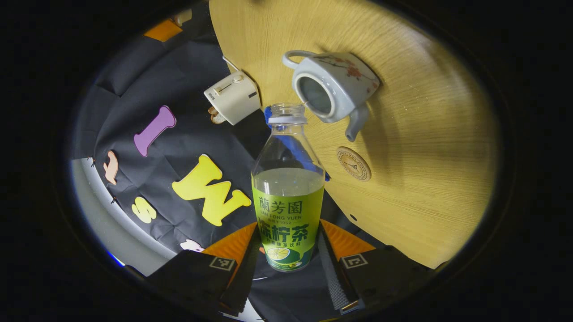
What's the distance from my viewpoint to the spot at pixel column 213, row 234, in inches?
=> Roughly 24.7 in.
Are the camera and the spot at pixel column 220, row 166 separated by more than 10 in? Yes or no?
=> Yes.
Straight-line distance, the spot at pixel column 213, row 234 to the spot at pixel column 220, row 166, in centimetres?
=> Roughly 45.6 cm.
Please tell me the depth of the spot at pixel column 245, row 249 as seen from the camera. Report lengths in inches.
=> Roughly 3.3 in.
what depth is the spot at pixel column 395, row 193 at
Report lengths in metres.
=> Roughly 0.219 m.
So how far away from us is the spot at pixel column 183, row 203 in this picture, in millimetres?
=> Roughly 565 mm.
